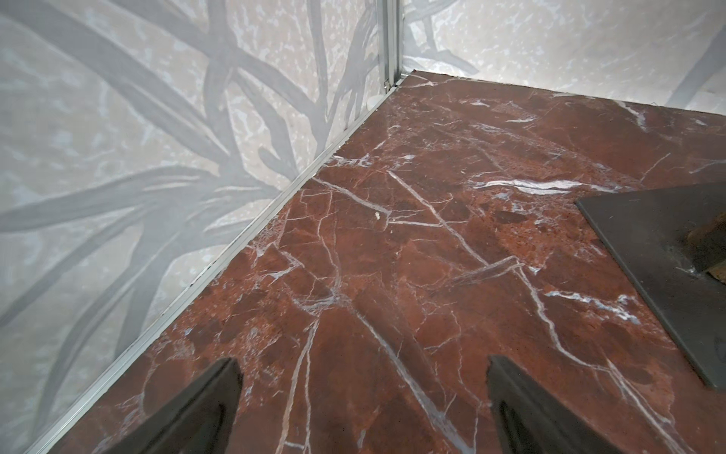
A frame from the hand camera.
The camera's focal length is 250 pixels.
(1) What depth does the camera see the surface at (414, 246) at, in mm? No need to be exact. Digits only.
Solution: 227
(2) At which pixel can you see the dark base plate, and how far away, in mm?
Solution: (660, 252), 195 mm
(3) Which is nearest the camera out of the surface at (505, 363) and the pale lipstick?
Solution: Not found
